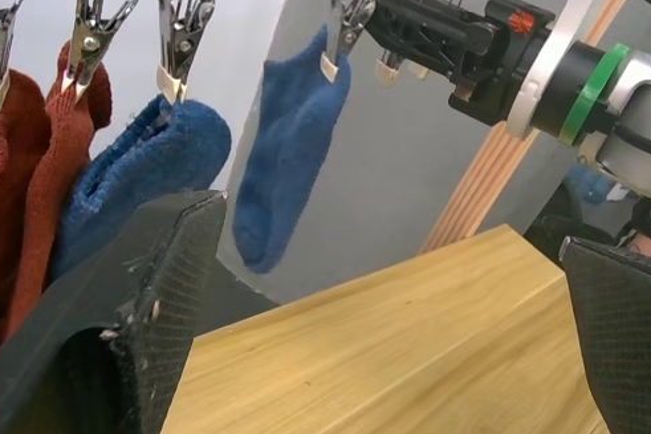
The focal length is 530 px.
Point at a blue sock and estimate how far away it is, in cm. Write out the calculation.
Location: (173, 149)
Edge pixels: (50, 273), (213, 110)
Apparent size = sqrt((213 - 50)**2 + (273 - 110)**2) = 231 px
True size ~ 9.9 cm
Depth = focal length * true size / apparent size = 530 * 9.9 / 231 = 22.7 cm
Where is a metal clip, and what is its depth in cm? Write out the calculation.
Location: (182, 33)
Edge pixels: (160, 27), (204, 28)
Apparent size = sqrt((204 - 160)**2 + (28 - 27)**2) = 44 px
True size ~ 1.9 cm
Depth = focal length * true size / apparent size = 530 * 1.9 / 44 = 22.9 cm
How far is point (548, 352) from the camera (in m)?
0.495
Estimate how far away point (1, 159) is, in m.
0.195
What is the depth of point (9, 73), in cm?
20.0
